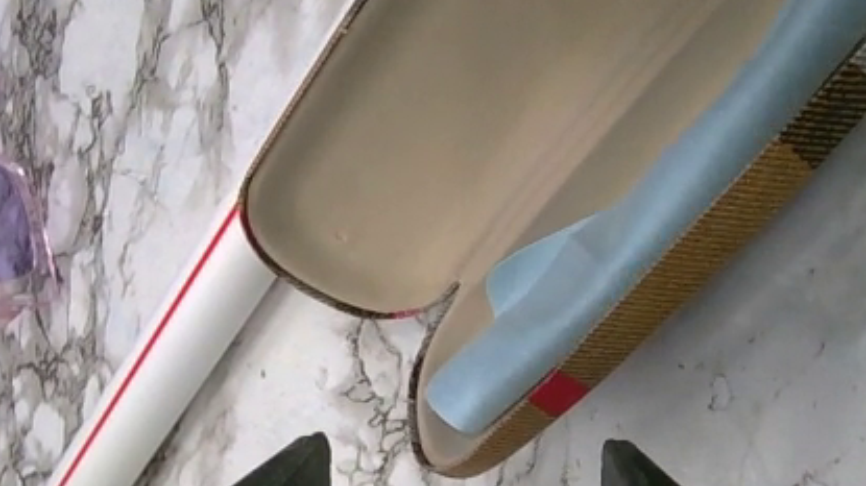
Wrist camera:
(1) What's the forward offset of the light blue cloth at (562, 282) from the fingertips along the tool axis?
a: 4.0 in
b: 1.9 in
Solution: b
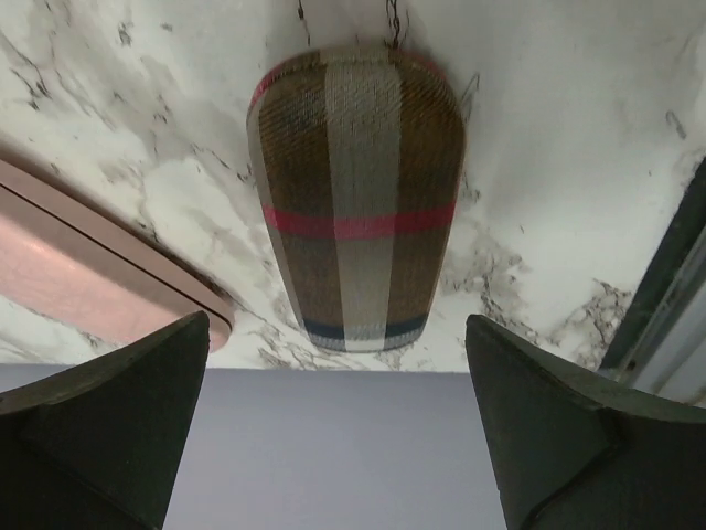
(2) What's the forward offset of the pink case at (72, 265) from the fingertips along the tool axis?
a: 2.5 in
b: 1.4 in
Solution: b
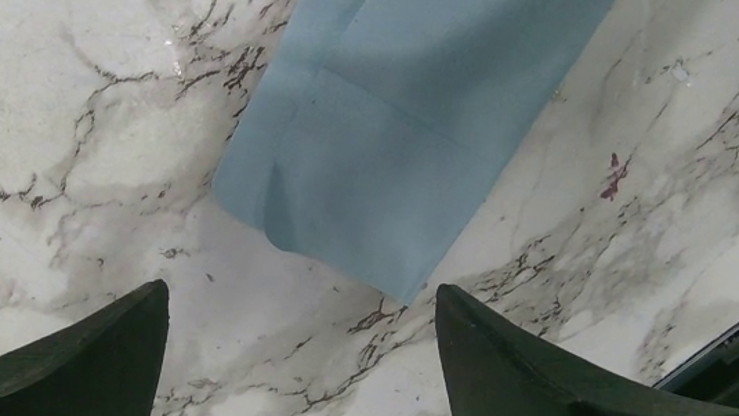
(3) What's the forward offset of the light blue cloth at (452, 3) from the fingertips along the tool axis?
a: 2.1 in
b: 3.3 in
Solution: a
